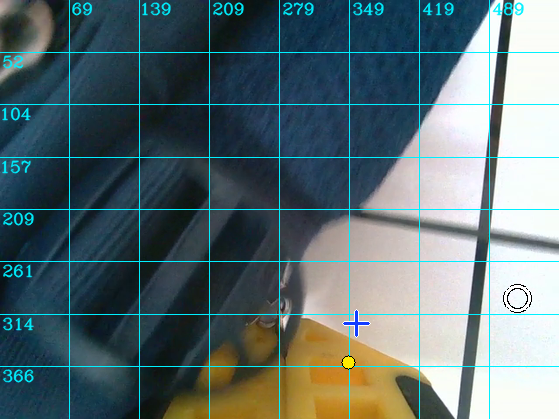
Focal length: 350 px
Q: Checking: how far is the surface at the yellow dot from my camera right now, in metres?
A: 0.069 m
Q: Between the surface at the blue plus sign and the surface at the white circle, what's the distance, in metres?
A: 0.056 m
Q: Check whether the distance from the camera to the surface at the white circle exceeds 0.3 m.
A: No
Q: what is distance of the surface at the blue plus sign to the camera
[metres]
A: 0.126 m
